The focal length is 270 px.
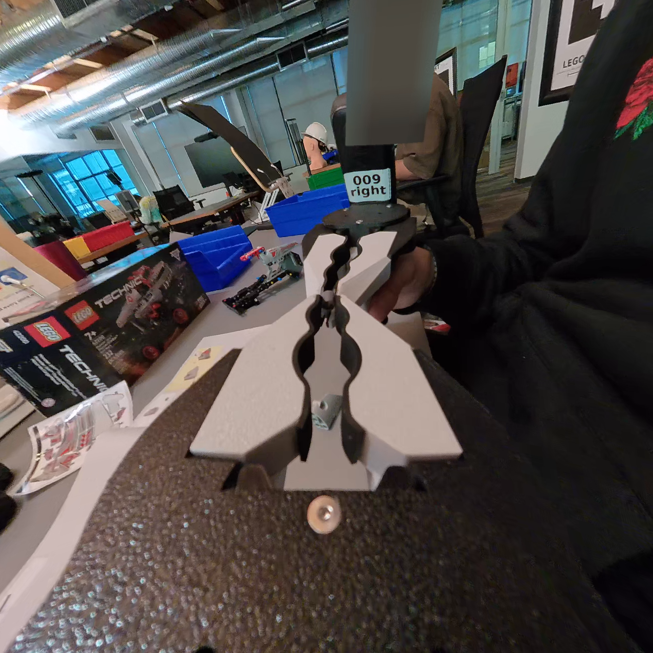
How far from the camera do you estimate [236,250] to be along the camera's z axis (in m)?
0.802

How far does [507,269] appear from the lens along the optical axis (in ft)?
1.091

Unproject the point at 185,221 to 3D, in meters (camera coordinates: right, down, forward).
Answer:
(-1.642, -1.223, 3.183)

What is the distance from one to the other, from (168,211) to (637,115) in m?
5.008

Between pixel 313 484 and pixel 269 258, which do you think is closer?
pixel 313 484

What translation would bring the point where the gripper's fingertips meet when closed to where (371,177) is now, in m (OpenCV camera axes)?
(0.039, -0.115, 0.085)

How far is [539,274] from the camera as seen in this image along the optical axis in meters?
0.333

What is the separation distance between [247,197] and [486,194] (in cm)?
307.5

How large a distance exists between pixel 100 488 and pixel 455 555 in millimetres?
322

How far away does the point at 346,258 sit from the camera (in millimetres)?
215

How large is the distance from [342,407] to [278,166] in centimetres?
494.1

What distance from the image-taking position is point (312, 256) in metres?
0.198

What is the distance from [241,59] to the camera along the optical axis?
4976mm

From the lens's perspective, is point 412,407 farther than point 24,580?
No

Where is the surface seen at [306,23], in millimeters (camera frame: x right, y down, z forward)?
(-329, -5086, 4606)

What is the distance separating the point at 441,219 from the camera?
3.770 ft

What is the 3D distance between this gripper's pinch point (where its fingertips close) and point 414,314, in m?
0.258

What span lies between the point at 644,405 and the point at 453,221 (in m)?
1.251

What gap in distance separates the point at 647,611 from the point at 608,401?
108 millimetres

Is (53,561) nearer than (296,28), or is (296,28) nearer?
(53,561)

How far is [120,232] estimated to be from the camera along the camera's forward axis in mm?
2021

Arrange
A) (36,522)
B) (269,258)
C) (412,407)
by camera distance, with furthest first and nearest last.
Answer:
(269,258) → (36,522) → (412,407)

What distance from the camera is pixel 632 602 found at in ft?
0.483

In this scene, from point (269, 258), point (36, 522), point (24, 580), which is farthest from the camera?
point (269, 258)

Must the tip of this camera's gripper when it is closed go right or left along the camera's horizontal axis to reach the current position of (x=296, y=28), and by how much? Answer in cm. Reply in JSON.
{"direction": "left", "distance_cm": 51.6}

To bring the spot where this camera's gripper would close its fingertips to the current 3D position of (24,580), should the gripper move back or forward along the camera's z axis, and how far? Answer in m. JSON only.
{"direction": "forward", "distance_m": 0.056}

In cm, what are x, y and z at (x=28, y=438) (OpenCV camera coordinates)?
(-39.4, 14.8, 36.3)
